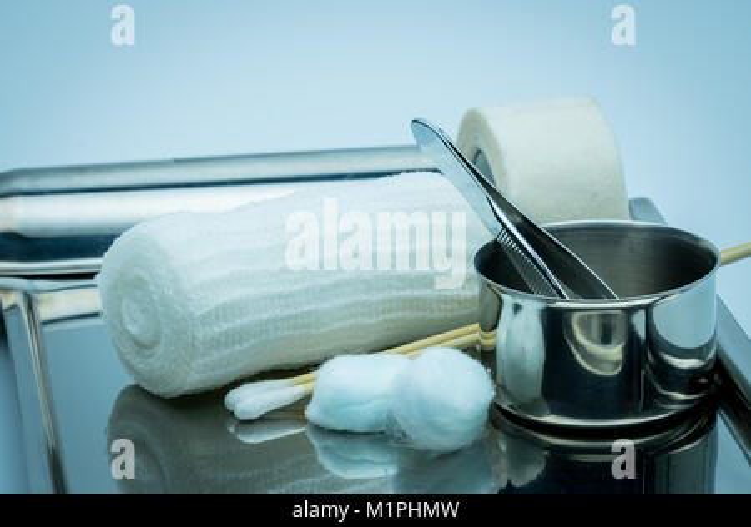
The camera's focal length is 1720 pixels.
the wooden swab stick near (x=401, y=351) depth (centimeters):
42.4
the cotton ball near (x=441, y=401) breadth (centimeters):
2.4
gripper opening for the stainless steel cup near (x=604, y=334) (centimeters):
5.3
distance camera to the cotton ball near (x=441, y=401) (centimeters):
37.8
